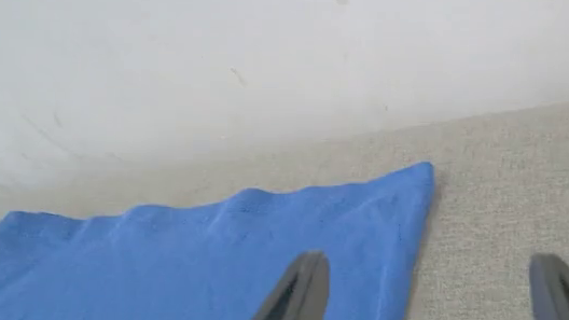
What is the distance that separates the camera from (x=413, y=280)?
248mm

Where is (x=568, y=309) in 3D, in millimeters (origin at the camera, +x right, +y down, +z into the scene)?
(48, 26, 83)

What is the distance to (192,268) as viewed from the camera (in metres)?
0.329

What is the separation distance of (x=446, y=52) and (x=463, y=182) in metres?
0.177

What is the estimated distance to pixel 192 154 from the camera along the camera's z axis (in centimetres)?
61.7

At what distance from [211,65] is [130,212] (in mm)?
169

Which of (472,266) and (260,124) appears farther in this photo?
(260,124)

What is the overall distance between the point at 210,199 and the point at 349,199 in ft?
0.363

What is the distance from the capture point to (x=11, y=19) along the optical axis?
549 mm

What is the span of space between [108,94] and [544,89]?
41.8cm

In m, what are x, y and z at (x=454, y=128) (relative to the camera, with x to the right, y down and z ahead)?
(0.109, -0.021, 0.336)

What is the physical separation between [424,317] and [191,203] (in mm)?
209

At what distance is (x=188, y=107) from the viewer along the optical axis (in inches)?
22.32

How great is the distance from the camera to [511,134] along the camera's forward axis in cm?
30.7

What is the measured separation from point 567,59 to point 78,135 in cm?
50.9

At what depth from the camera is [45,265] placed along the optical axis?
402 mm

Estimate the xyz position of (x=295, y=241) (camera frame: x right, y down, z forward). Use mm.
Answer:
(6, 46, 307)

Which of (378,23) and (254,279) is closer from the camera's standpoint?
(254,279)

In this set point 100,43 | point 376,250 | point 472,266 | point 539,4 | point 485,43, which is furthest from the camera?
point 100,43

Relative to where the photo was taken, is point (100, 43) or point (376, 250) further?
point (100, 43)

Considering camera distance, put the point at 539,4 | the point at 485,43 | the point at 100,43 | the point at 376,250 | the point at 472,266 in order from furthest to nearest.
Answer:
the point at 100,43 → the point at 485,43 → the point at 539,4 → the point at 376,250 → the point at 472,266

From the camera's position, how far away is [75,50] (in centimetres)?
55.5

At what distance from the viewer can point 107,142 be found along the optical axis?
642 mm
